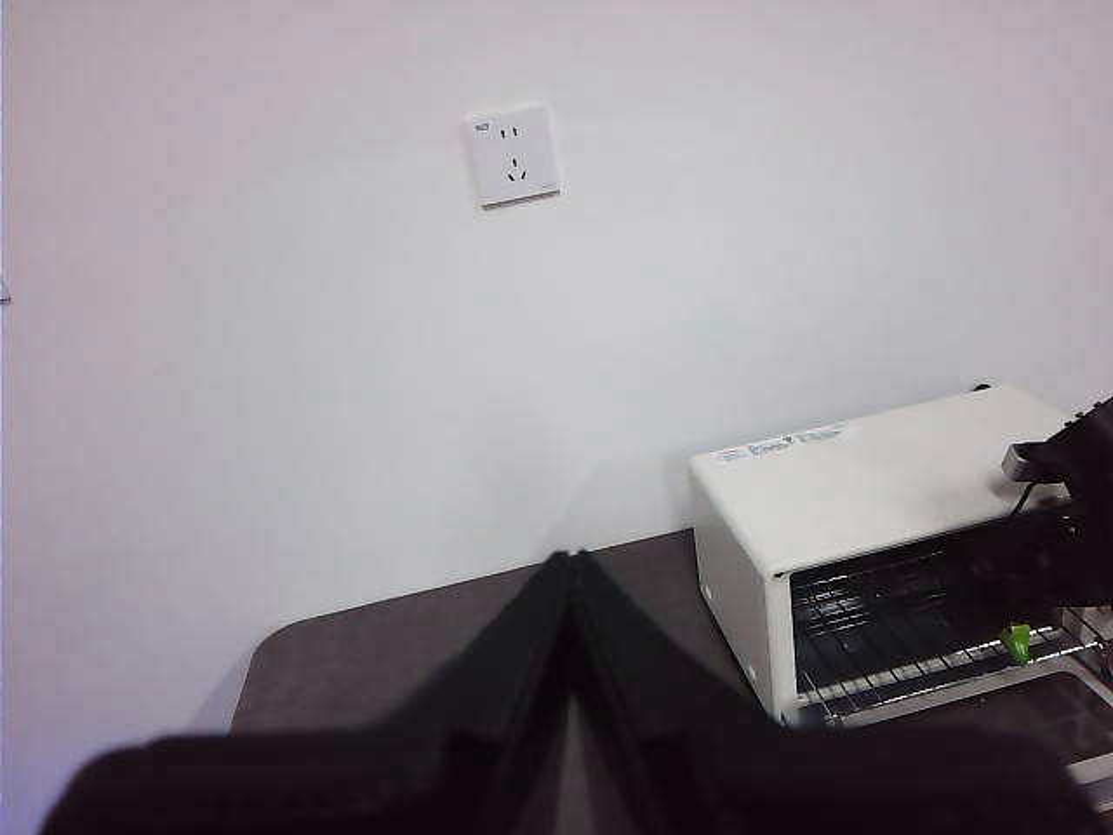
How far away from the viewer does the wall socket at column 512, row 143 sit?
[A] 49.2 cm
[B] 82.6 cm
[B]
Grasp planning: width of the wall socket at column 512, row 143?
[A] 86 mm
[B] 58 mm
[A]
